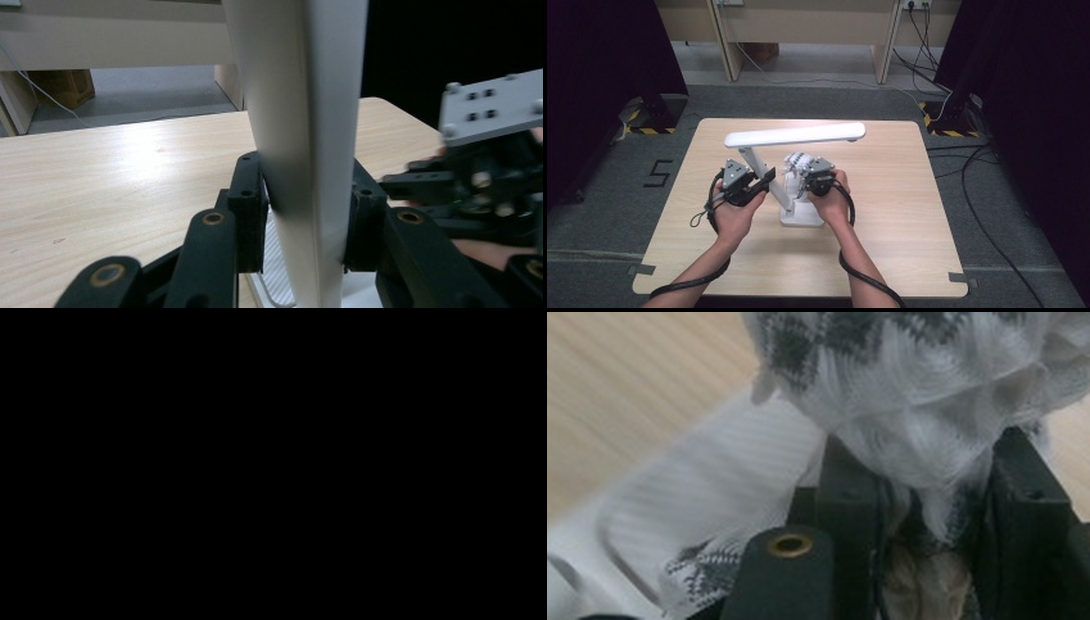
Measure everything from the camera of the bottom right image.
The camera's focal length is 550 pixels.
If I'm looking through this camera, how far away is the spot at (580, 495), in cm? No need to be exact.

18 cm

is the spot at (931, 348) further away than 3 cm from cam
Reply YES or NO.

YES

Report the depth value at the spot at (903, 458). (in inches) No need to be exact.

3 in

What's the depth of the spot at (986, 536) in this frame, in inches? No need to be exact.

3 in

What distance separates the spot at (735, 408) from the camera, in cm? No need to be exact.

17 cm

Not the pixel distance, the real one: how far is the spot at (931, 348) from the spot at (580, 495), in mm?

144 mm

